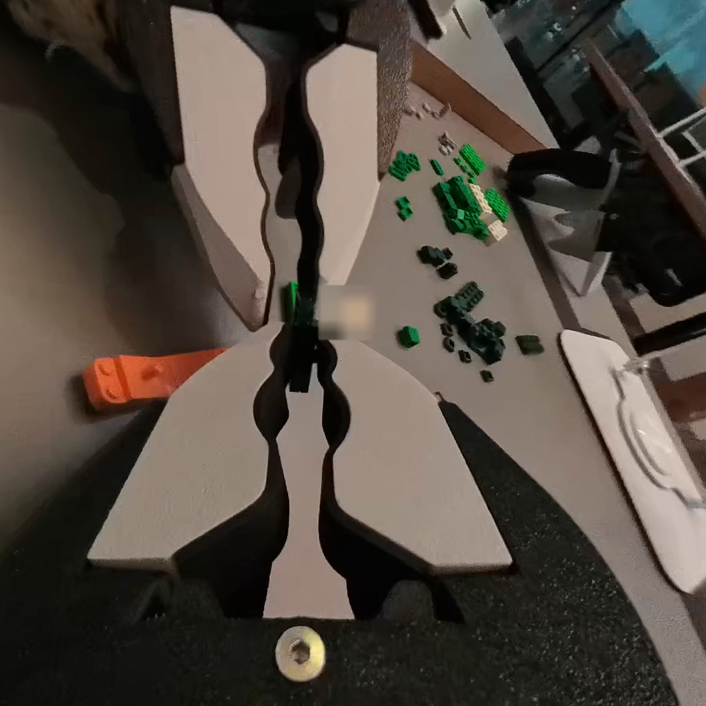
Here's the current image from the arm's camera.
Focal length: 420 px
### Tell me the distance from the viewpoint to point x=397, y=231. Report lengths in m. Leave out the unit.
0.309

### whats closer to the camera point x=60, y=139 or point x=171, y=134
point x=171, y=134

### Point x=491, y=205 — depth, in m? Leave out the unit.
0.449

